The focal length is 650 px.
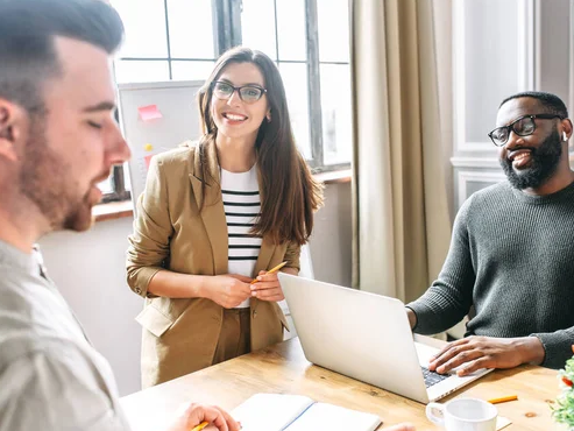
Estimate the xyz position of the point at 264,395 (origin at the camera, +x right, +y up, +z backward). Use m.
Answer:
(-0.04, -0.36, -1.30)

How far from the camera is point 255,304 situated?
5.86 ft

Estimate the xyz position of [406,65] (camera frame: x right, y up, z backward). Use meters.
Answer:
(0.60, 0.75, -3.25)

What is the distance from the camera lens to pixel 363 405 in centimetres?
125

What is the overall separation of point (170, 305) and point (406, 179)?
1.89 meters

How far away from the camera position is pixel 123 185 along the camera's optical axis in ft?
8.59

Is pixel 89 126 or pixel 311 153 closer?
pixel 89 126

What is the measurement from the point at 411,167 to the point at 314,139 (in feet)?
1.70

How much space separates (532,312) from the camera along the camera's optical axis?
1744mm

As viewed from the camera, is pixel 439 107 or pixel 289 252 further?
pixel 439 107

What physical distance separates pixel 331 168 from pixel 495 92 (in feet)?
3.06

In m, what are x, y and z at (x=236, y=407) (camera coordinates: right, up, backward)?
(-0.10, -0.38, -1.27)

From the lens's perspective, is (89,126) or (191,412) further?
(191,412)

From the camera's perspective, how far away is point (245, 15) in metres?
2.99

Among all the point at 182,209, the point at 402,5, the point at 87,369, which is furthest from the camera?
the point at 402,5

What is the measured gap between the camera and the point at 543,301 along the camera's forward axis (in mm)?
1728

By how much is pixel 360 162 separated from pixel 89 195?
2.46 meters

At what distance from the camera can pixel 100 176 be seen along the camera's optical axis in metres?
0.77

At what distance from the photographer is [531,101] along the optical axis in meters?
1.85

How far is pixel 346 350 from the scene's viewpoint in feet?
4.50

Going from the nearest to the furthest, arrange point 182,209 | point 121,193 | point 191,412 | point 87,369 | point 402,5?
point 87,369 < point 191,412 < point 182,209 < point 121,193 < point 402,5

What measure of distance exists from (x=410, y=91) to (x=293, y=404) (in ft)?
7.68

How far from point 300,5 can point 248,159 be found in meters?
1.59
